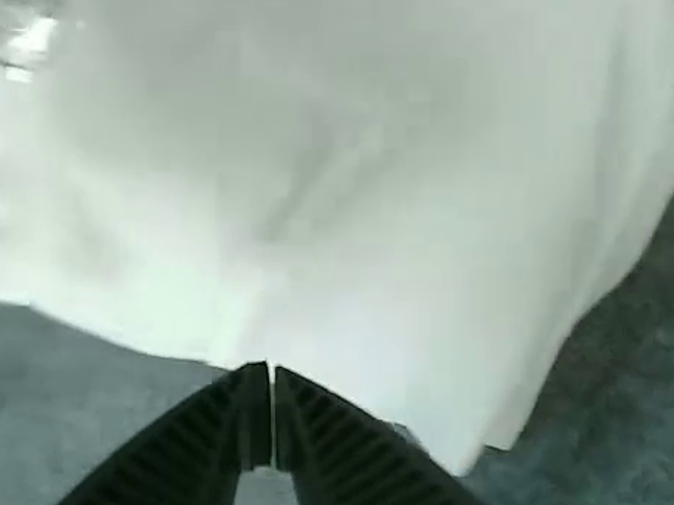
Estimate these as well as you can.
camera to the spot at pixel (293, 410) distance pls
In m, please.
0.117m
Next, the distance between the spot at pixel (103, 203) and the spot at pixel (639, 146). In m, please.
0.133m
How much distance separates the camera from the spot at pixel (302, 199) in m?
0.169m
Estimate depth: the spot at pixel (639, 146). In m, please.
0.164m
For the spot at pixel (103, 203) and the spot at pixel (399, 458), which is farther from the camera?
the spot at pixel (103, 203)
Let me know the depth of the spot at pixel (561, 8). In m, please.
0.156m
